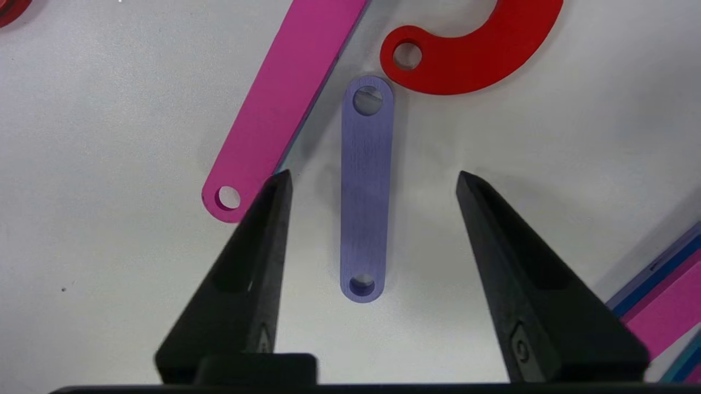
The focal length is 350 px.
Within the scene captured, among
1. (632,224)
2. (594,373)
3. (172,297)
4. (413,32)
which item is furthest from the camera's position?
(172,297)

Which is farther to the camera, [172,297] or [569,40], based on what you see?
[172,297]

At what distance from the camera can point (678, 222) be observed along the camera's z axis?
0.13 meters

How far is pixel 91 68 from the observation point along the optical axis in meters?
0.13

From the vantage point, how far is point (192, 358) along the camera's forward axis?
0.219 feet

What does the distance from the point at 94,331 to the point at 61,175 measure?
7.5 centimetres

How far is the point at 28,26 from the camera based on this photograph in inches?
5.04

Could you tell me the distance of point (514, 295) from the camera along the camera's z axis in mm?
85

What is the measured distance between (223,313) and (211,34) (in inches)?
3.87

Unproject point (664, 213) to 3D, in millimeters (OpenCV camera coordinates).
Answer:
(119, 7, 131)

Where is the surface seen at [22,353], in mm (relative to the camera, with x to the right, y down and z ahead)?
(-158, 78, 171)

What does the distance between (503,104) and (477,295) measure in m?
0.08

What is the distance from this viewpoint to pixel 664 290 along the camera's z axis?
12.8cm

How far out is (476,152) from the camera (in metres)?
0.13

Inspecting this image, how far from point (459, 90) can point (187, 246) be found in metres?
0.12

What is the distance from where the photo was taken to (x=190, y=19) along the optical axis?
12.4 cm

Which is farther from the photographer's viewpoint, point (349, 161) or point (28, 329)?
point (28, 329)
